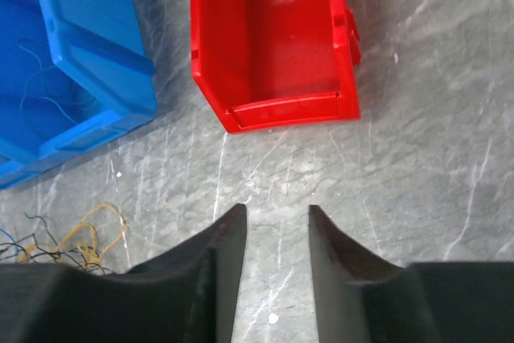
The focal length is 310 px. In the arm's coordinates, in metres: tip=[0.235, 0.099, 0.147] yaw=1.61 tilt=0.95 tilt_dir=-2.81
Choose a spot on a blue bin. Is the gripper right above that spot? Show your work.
Blue bin: pixel (66, 87)
Spot straight below the gripper: (339, 194)
Offset right in the image ≈ -0.345 m
Offset up in the image ≈ 0.130 m
Image right, in the arm's axes = (cos(yaw), sin(yaw)) = (cos(1.61), sin(1.61)) = (-0.039, 0.999)
Image up, in the arm's axes = (-sin(yaw), cos(yaw)) = (-0.999, -0.039)
Move = offset right × image right + offset up × image up = -0.345 × (-0.039, 0.999) + 0.130 × (-0.999, -0.039) = (-0.116, -0.350) m
Goal = tip + move = (0.235, 0.099) + (-0.116, -0.350) = (0.119, -0.251) m
Length of the move = √((-0.116)² + (-0.350)²) = 0.369 m
Lined up (within 0.02 m)? 0.369 ≥ 0.02, so no
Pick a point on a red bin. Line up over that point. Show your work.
Red bin: pixel (276, 55)
Spot straight below the gripper: (339, 194)
Offset right in the image ≈ -0.060 m
Offset up in the image ≈ 0.132 m
Image right, in the arm's axes = (cos(yaw), sin(yaw)) = (cos(1.61), sin(1.61)) = (-0.039, 0.999)
Image up, in the arm's axes = (-sin(yaw), cos(yaw)) = (-0.999, -0.039)
Move = offset right × image right + offset up × image up = -0.060 × (-0.039, 0.999) + 0.132 × (-0.999, -0.039) = (-0.130, -0.065) m
Goal = tip + move = (0.235, 0.099) + (-0.130, -0.065) = (0.105, 0.034) m
Length of the move = √((-0.130)² + (-0.065)²) = 0.145 m
Lined up to begin with (within 0.02 m)? 0.145 ≥ 0.02, so no
